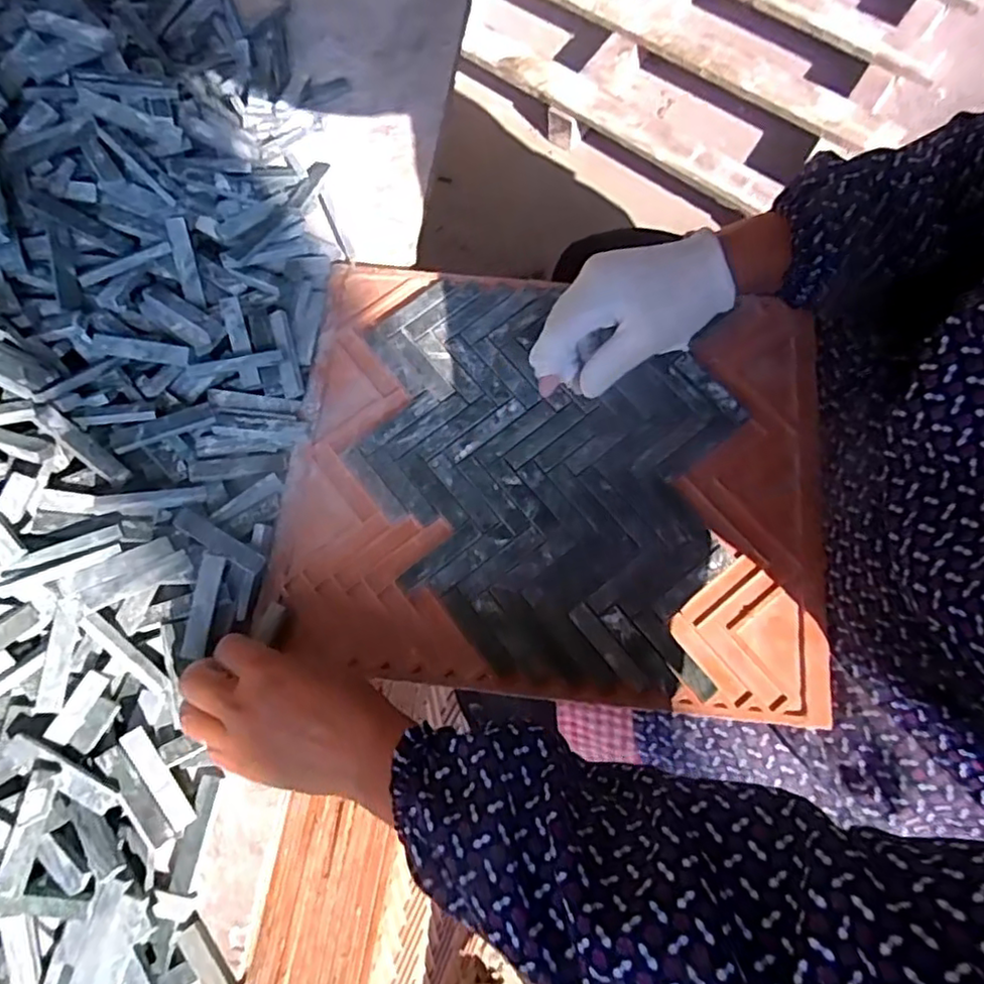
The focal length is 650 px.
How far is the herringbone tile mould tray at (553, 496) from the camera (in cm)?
43.7
